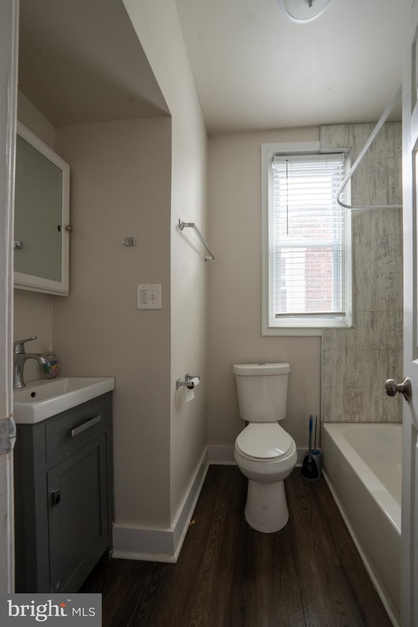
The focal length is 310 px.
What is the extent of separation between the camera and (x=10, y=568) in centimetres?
53

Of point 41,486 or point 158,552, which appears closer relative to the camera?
point 41,486

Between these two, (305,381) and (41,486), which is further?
(305,381)

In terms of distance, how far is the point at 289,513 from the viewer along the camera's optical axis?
174 cm

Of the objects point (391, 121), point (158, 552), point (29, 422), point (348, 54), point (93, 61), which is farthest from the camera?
point (391, 121)

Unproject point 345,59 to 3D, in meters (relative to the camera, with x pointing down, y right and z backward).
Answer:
(-1.45, 0.78, -1.77)

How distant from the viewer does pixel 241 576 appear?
4.33 feet

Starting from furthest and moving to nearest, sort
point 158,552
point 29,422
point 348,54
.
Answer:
point 348,54 → point 158,552 → point 29,422

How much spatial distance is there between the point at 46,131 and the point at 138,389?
1295 mm

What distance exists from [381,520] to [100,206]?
5.98 feet

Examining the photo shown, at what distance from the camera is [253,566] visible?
1371 millimetres

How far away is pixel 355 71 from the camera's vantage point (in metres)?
1.86

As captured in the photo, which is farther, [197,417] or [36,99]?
[197,417]

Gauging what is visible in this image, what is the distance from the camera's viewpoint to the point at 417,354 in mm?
876

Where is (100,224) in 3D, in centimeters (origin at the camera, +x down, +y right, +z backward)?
(-43, -52, -149)

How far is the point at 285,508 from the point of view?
168 centimetres

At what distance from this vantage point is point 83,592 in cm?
122

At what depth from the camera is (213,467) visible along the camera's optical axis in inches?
90.5

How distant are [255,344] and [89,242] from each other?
140 centimetres

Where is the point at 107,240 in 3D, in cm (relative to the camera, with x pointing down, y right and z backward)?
(-35, -48, -148)

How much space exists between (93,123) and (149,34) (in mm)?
488

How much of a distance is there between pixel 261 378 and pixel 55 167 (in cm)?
169

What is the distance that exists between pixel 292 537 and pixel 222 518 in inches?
14.7
